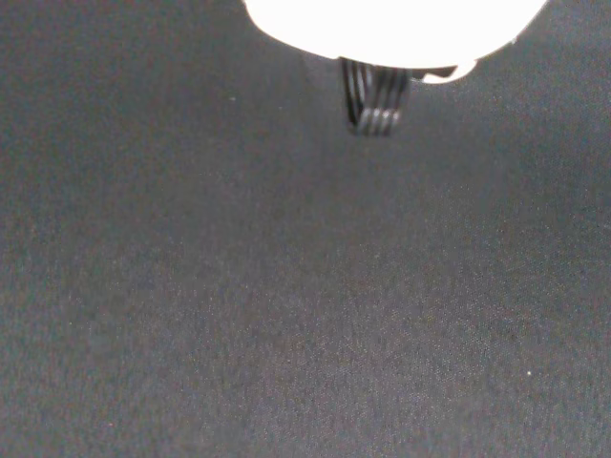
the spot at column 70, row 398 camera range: 23.7cm
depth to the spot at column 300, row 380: 22.6cm
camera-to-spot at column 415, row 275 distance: 21.9cm
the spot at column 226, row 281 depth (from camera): 22.8cm
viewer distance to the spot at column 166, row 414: 23.3cm
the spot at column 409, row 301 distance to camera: 22.0cm
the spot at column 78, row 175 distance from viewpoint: 23.2cm
